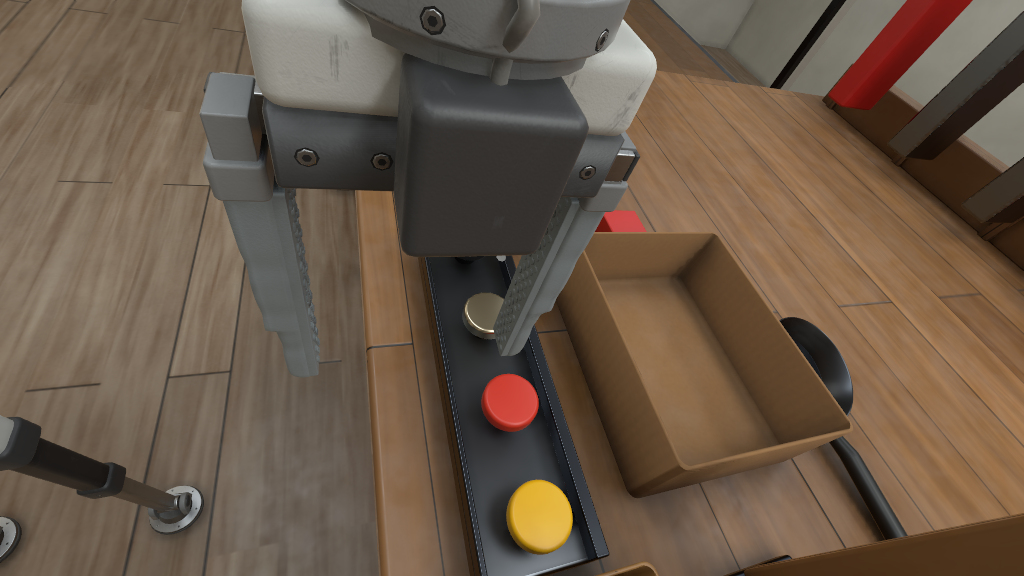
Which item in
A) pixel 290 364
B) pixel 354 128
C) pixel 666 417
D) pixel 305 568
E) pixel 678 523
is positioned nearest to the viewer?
pixel 354 128

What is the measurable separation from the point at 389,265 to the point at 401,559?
0.320m

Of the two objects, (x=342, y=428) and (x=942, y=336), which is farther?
(x=342, y=428)

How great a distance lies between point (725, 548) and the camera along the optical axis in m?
0.432

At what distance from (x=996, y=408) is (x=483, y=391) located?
807mm

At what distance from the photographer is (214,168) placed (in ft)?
0.320

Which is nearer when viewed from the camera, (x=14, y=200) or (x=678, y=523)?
(x=678, y=523)

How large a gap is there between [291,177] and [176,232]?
1675 mm

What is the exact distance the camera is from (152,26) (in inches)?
81.28

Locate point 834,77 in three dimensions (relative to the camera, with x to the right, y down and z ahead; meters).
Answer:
(2.383, -1.555, 3.214)

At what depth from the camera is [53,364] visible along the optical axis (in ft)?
3.551

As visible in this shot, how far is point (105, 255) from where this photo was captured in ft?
4.246

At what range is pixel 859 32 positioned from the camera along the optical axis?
3046mm

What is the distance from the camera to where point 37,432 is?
0.568m

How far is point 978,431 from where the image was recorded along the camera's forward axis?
62.5 cm

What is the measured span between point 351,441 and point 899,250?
133.8 cm

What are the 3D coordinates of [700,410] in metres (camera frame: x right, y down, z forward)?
(0.226, 0.147, 0.523)

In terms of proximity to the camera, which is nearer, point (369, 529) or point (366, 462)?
point (369, 529)

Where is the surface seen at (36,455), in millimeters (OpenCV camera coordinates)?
(-628, 221, 575)

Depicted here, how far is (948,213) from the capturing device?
108.0 cm

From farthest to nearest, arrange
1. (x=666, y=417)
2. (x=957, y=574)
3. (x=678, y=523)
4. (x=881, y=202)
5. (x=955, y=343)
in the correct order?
(x=881, y=202) → (x=955, y=343) → (x=666, y=417) → (x=678, y=523) → (x=957, y=574)

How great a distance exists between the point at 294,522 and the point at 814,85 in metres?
4.238

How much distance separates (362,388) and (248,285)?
0.503m
